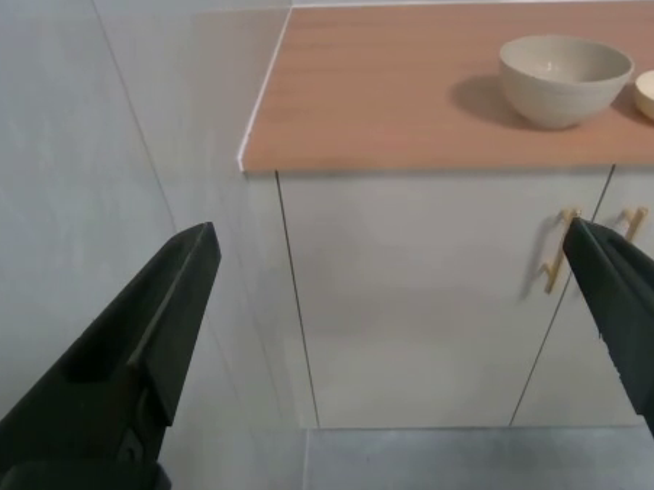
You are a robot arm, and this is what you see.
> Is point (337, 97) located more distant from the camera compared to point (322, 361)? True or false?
False
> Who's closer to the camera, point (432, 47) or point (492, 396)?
point (432, 47)
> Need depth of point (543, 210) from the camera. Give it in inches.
21.3
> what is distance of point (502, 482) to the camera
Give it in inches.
36.2
